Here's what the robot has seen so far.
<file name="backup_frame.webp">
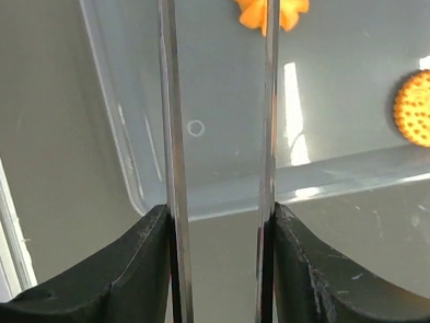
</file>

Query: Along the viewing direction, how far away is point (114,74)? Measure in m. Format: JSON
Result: {"estimate_m": 0.281}
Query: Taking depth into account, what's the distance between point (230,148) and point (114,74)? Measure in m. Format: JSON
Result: {"estimate_m": 0.090}
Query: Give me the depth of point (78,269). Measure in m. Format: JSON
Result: {"estimate_m": 0.090}
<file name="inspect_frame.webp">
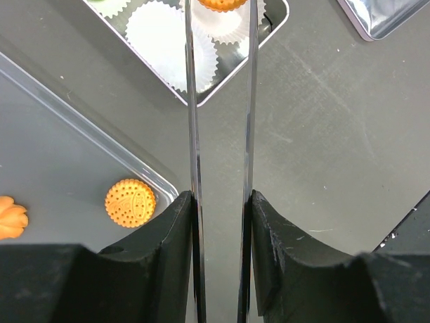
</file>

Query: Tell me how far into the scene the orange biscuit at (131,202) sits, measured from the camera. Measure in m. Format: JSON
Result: {"estimate_m": 0.270}
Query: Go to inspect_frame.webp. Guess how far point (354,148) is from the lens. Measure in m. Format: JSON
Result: {"estimate_m": 0.293}
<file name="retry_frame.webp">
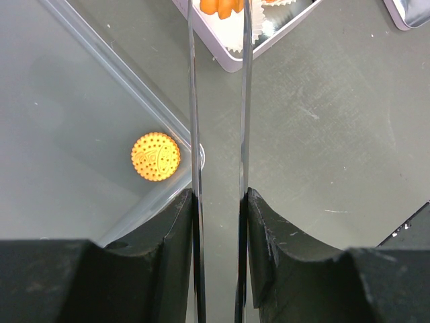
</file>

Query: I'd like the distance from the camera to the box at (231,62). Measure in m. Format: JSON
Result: {"estimate_m": 0.229}
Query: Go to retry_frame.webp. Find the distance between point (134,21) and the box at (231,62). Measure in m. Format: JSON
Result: {"estimate_m": 0.110}
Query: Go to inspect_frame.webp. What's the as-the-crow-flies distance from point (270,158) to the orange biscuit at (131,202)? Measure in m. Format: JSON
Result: {"estimate_m": 0.147}
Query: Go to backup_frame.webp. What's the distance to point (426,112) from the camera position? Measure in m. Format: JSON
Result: {"estimate_m": 0.260}
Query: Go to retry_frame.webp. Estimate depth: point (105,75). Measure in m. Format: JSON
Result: {"estimate_m": 0.258}
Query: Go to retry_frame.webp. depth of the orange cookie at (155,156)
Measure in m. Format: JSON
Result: {"estimate_m": 0.262}
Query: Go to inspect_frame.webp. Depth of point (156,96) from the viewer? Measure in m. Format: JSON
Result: {"estimate_m": 0.266}
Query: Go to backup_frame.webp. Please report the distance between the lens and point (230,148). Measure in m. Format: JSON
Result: {"estimate_m": 0.286}
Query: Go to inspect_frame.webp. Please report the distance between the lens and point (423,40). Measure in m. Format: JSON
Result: {"estimate_m": 0.279}
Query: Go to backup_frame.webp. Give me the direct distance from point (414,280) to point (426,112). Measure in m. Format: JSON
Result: {"estimate_m": 0.118}
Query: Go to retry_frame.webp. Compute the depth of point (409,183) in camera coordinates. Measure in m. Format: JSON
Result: {"estimate_m": 0.300}
